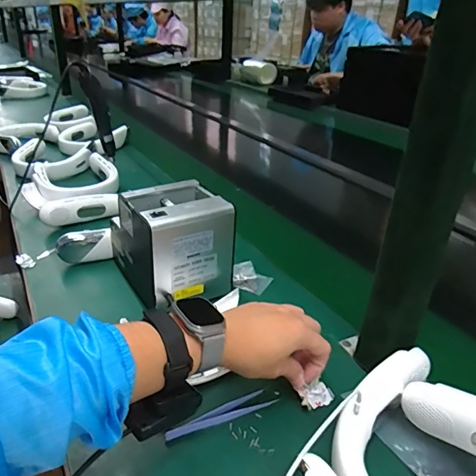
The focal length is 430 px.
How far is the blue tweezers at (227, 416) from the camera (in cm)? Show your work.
Opposite edges: (166, 441), (276, 399)
Physical span across the line of sight: about 12.3 cm
Span in pixels = sqrt((276 - 166)^2 + (441 - 399)^2) = 118 px
Depth = focal length * physical span / span in pixels = 430 * 12.3 / 118 = 44.8 cm
